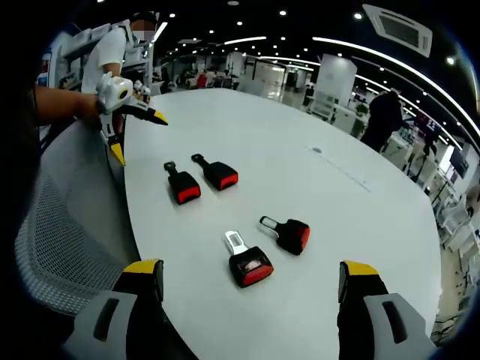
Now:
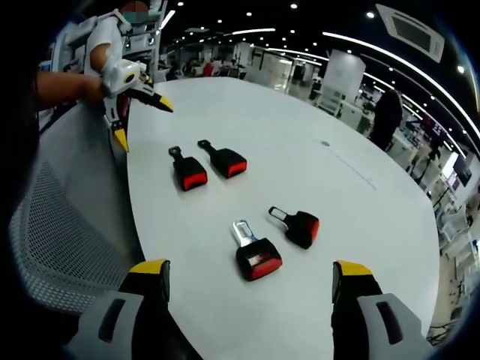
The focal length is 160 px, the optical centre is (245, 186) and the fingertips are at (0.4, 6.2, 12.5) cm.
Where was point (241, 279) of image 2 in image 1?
[234, 286]
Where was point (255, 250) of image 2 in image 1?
[247, 258]
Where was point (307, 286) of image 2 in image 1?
[299, 290]
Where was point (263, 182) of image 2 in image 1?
[254, 192]
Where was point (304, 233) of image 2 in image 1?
[294, 240]
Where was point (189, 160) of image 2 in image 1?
[183, 175]
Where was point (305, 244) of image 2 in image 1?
[296, 250]
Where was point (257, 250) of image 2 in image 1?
[248, 258]
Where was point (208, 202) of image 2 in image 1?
[202, 214]
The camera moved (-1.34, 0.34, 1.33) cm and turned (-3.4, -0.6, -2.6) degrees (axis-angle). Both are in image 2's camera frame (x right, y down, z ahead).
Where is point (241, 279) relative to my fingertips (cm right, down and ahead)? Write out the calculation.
In image 1: (234, 286)
Lens distortion: too large to triangulate
Estimated depth ~ 18.6 cm
Right of the camera ~ -0.5 cm
Down from the camera ~ 12.4 cm
Offset = (right, down, depth) - fingertips = (-0.5, 12.4, 18.6) - (0.4, 6.2, 12.5) = (-0.9, 6.2, 6.1) cm
Would closing now pinch that exact spot? no
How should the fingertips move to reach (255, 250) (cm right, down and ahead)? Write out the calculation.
In image 1: (247, 258)
Lens distortion: too large to triangulate
Estimated depth ~ 19.6 cm
Right of the camera ~ 1.3 cm
Down from the camera ~ 8.3 cm
Offset = (right, down, depth) - fingertips = (1.3, 8.3, 19.6) - (0.4, 6.2, 12.5) = (0.9, 2.1, 7.1) cm
Would closing now pinch that exact spot? no
